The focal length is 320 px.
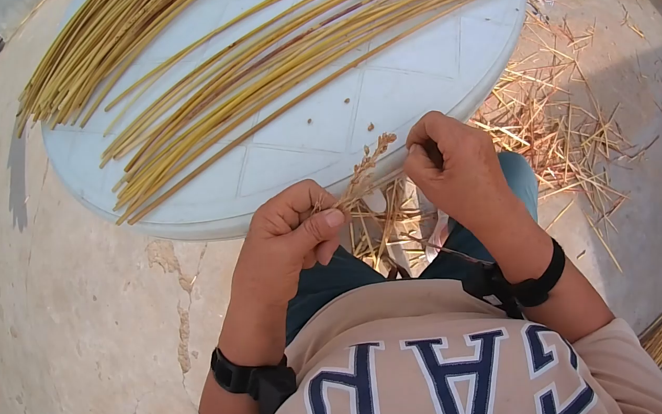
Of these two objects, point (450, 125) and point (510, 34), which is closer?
point (450, 125)

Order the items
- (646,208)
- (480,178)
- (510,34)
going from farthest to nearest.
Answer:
(646,208)
(510,34)
(480,178)

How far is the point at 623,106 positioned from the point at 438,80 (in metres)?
1.376

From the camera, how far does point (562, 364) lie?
171mm

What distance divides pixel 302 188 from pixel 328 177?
0.181 feet

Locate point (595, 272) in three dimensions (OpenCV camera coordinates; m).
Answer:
(0.955, 0.260, 0.868)

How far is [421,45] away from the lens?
30.8cm

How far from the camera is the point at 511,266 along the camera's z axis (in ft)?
0.814

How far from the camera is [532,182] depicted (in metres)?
0.486

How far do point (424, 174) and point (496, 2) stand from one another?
0.904 feet

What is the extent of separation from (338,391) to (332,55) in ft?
1.012

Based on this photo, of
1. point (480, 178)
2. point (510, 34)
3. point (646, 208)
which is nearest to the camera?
point (480, 178)

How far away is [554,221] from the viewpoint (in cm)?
92.5

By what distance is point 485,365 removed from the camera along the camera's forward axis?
0.194m

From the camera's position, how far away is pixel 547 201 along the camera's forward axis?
92.8cm

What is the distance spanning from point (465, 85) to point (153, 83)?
36.5 centimetres

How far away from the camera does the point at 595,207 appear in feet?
2.942

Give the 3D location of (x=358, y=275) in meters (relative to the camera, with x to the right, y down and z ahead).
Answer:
(0.039, 0.103, 0.476)

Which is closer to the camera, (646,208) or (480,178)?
(480,178)

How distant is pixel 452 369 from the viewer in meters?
0.200

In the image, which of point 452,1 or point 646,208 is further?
point 646,208

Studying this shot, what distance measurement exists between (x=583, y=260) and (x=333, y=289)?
1002mm

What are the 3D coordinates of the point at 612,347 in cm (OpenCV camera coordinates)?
(25.4, 13.9, 19.2)
